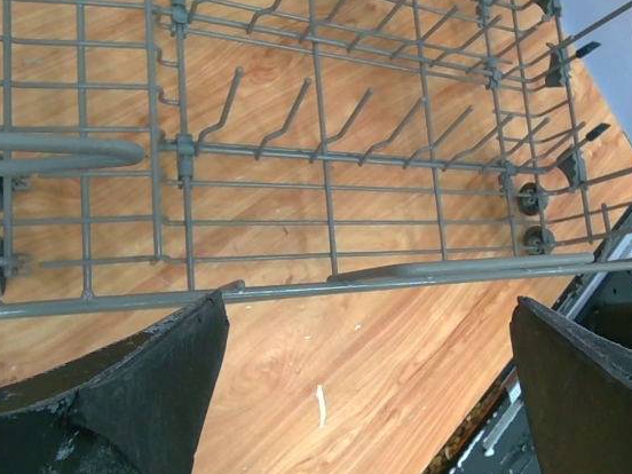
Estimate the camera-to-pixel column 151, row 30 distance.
about 38.3 centimeters
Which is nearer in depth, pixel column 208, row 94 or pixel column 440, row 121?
pixel column 208, row 94
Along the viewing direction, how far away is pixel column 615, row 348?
about 9.6 centimeters
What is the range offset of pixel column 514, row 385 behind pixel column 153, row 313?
about 11.4 centimeters
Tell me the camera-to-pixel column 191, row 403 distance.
about 12.2 centimeters
